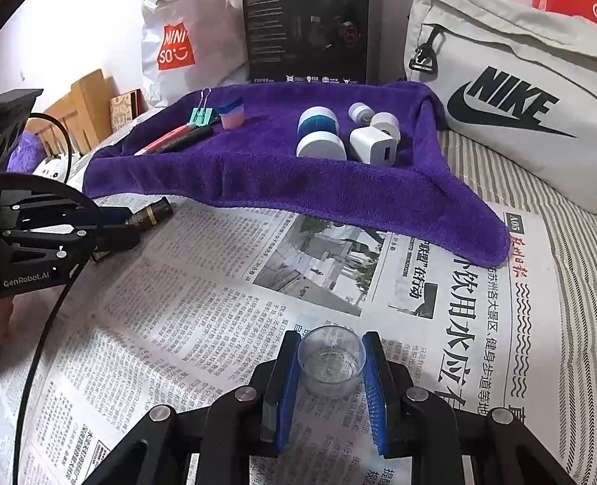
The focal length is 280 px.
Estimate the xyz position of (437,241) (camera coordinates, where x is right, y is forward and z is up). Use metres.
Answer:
(0.083, 0.156, 0.002)

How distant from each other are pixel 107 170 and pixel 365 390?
0.294 metres

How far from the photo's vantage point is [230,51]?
404mm

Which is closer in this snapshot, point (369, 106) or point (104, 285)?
point (104, 285)

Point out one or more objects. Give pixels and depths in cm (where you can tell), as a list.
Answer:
- grey Nike bag (534, 93): 17.1 cm
- towel (280, 180): 17.8 cm
- white charger (372, 146): 19.6 cm
- black headset box (308, 24): 34.1 cm
- small clear plastic cup (332, 365)
- newspaper (234, 314): 14.0 cm

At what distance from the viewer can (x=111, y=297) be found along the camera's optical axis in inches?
6.11

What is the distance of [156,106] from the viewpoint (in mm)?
486

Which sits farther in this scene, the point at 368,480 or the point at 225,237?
the point at 225,237

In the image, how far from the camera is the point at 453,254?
0.151 metres

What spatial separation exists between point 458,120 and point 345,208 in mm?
204

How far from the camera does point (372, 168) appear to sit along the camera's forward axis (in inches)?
6.16

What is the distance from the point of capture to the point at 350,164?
15.9 centimetres

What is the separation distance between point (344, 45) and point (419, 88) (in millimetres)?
161

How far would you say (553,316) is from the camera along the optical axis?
107 millimetres

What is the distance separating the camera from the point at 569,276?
128 mm

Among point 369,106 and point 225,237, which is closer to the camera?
point 225,237

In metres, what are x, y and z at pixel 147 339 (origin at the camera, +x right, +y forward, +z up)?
(-0.083, 0.131, -0.049)

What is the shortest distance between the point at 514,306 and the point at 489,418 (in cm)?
9.4
